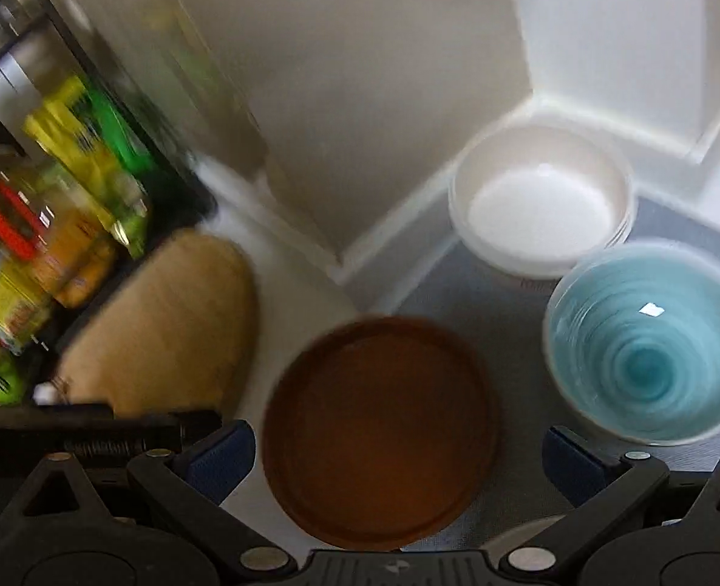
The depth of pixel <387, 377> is 12 inches.
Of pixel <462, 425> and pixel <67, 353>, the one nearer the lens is pixel <462, 425>.
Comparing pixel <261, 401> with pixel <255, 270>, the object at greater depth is pixel <255, 270>.
